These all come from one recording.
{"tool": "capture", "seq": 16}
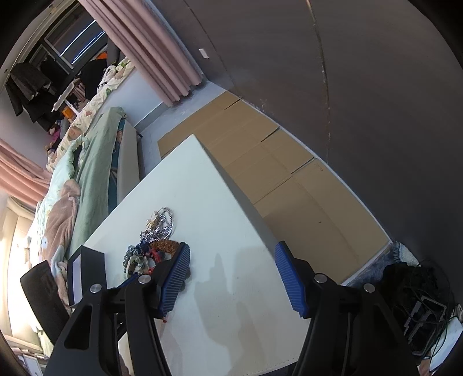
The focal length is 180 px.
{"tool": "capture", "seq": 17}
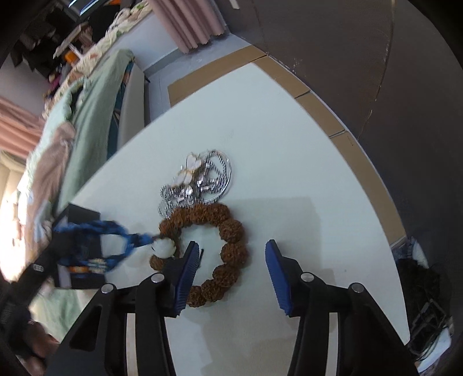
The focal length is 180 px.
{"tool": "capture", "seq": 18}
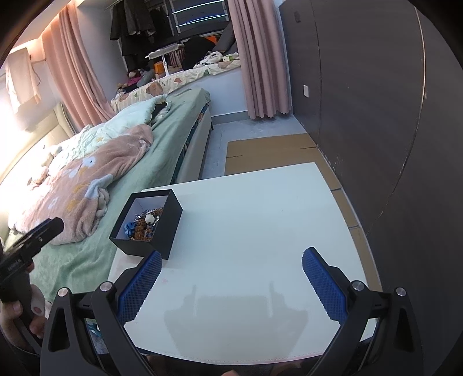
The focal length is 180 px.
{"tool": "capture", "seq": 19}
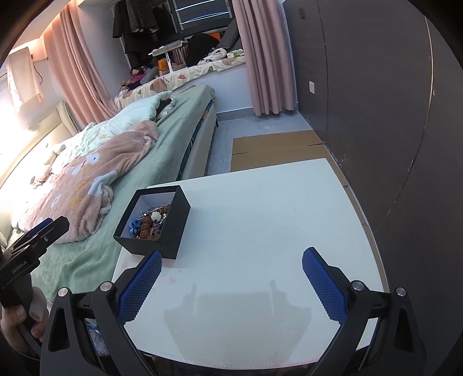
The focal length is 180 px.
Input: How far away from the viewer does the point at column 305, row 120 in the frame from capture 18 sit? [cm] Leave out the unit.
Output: 131.1
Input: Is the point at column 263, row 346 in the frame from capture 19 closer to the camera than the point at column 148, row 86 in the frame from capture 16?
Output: Yes
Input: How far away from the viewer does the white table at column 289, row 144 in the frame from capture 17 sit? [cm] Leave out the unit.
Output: 14.6
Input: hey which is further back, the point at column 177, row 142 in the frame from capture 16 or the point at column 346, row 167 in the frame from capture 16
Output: point at column 177, row 142 in the frame from capture 16
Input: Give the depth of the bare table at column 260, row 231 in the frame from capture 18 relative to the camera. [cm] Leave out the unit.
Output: 29.1
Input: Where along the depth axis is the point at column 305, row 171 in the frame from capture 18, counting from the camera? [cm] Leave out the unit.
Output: 36.5
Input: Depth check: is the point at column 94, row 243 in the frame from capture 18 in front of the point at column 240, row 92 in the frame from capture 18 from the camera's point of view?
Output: Yes
